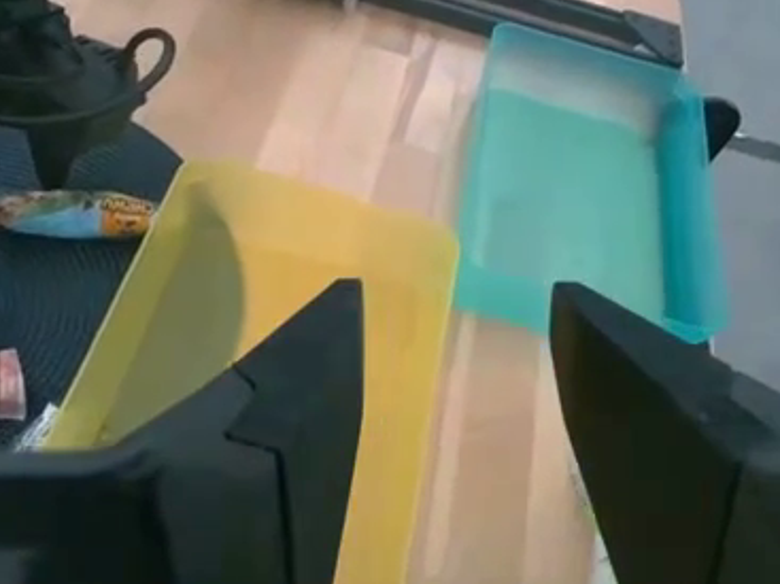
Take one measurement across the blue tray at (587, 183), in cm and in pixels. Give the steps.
Real span: about 19.1 cm
Edge pixels: (464, 173), (710, 191)
Span in the image = sqrt((710 - 464)^2 + (191 - 173)^2) = 247 px
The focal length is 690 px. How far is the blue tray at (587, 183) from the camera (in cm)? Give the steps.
Depth = focal length * real span / span in the image = 690 * 19.1 / 247 = 53.4 cm
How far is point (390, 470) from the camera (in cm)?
41.8
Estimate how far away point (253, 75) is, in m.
0.590
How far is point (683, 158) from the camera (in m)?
0.575
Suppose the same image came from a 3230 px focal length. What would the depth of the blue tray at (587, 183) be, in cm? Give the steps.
Depth = focal length * real span / span in the image = 3230 * 19.1 / 247 = 249.8 cm
